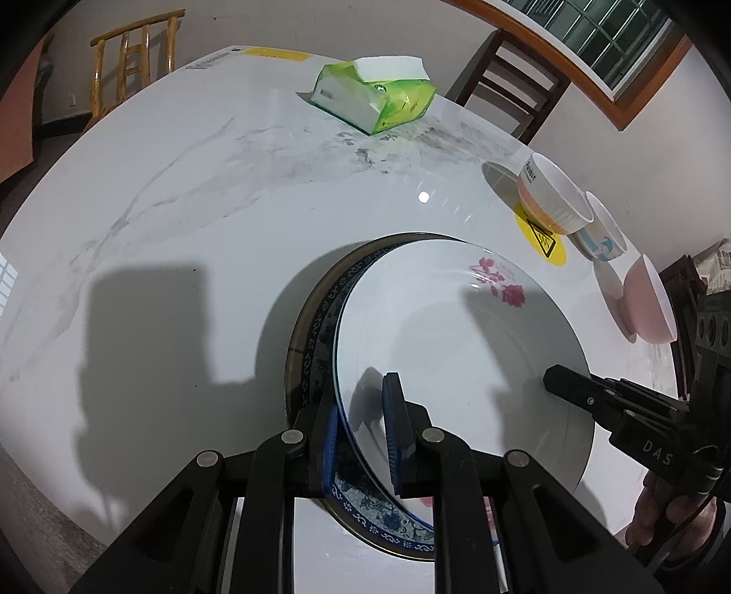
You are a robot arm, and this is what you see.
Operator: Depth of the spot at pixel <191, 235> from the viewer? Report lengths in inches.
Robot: Maybe 6.2 inches.
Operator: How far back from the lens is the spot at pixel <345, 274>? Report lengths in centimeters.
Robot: I'd say 15.6 centimeters.
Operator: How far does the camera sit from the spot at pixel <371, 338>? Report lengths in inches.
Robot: Roughly 5.4 inches.
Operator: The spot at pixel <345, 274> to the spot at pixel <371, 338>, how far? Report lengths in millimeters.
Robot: roughly 41 millimeters
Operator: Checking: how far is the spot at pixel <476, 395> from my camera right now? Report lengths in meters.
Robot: Its depth is about 0.150 meters.
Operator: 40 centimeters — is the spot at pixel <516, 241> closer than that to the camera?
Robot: yes
